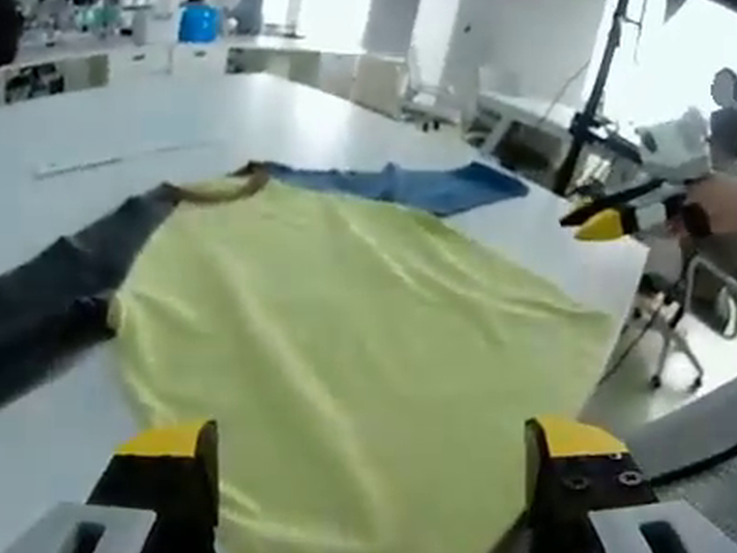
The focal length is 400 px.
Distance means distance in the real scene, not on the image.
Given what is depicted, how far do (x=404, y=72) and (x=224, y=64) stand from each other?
74.62 inches

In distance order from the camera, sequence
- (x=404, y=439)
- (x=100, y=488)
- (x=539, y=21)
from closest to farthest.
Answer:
(x=100, y=488)
(x=404, y=439)
(x=539, y=21)

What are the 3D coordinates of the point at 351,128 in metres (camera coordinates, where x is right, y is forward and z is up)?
(-0.032, 0.716, 0.279)

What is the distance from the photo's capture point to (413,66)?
12.422 ft

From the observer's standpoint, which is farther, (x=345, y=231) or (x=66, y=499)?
(x=345, y=231)

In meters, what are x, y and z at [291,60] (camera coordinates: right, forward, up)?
(-0.625, 2.846, 1.739)

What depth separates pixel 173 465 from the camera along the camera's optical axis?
0.271 feet

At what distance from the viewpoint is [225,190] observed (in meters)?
0.398

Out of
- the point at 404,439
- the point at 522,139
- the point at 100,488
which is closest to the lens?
the point at 100,488

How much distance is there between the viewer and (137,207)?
0.338 metres

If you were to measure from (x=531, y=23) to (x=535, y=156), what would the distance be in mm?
2429

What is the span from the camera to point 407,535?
0.520 ft

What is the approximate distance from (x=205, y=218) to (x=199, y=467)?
30.2 cm

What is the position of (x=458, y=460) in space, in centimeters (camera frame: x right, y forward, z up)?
(4.9, 19.9, -10.1)

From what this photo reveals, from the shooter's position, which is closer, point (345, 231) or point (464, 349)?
point (464, 349)

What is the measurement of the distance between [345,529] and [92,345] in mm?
187

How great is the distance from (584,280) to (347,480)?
351 millimetres

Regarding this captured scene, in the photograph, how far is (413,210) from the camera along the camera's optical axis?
42.5cm

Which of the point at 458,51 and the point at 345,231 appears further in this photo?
the point at 458,51

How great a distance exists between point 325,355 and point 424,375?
64 millimetres

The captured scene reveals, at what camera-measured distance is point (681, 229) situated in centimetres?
33.3

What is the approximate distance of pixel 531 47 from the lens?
145.40 inches

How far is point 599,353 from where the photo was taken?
29.8cm
